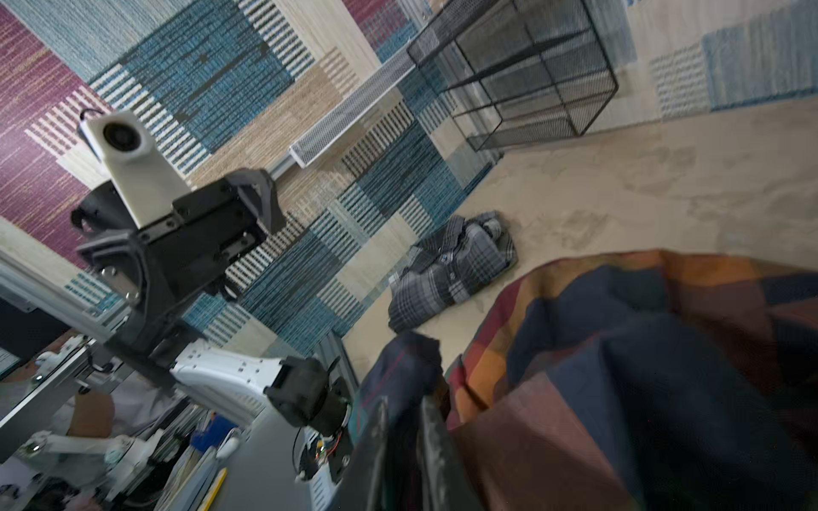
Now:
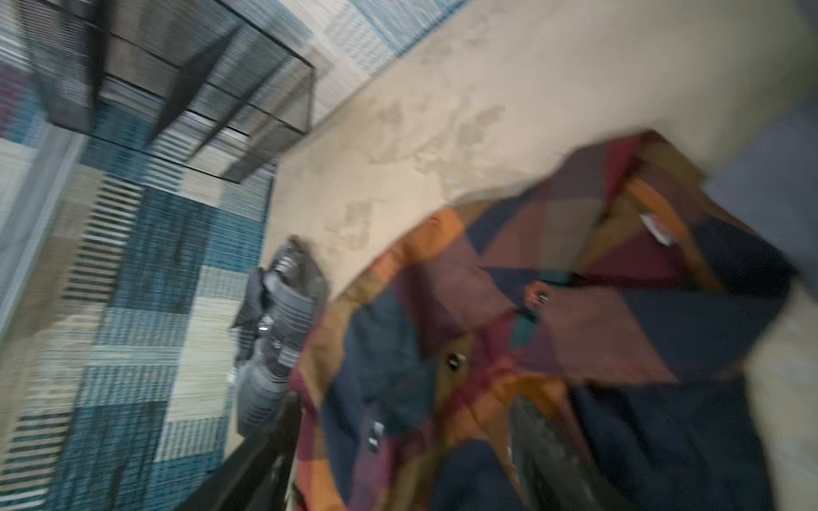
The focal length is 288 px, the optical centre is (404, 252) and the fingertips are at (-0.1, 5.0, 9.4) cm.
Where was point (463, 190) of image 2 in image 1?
[749, 252]
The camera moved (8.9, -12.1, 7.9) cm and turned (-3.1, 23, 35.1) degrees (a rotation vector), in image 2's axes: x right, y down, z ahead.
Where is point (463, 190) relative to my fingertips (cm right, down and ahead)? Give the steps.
Same point in image 1: (749, 252)
Lens distortion: small, but non-square pixels can throw off triangulation
Estimated depth ≈ 32.2 cm
Right of the camera ≈ 6.6 cm
Down from the camera ≈ -6.4 cm
From the fingertips = (right, down, depth) − fingertips = (6.6, -6.4, 32.2) − (-0.1, 5.0, 9.4) = (6.7, -11.4, 22.8) cm
If I closed now, would that point be between the fingertips? no
